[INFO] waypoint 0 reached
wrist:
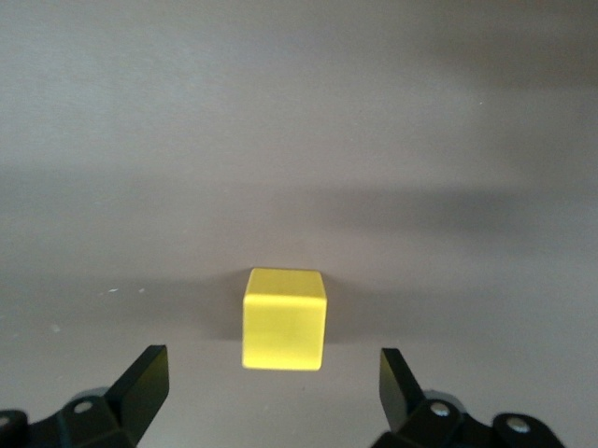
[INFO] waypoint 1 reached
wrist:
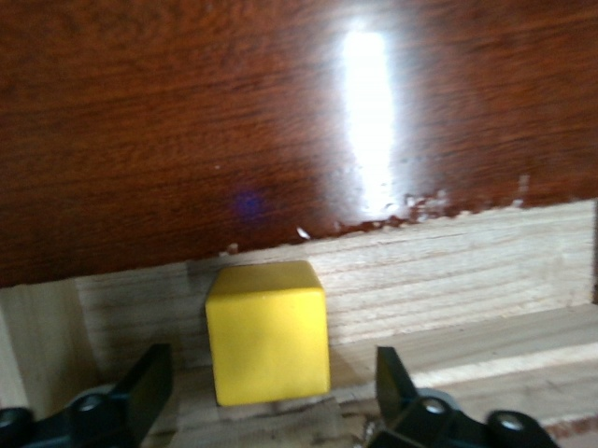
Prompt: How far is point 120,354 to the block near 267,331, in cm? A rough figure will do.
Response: 10 centimeters

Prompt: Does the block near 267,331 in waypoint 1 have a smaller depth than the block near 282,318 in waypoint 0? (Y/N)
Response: Y

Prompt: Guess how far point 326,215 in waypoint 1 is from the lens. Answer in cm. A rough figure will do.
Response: 11 centimeters

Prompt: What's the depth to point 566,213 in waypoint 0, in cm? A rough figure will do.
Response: 27 centimeters

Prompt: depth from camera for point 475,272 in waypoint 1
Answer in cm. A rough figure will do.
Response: 21 centimeters

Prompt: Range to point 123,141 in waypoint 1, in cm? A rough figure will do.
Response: 10 centimeters

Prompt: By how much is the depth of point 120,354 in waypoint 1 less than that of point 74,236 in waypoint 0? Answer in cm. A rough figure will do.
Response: 6 centimeters

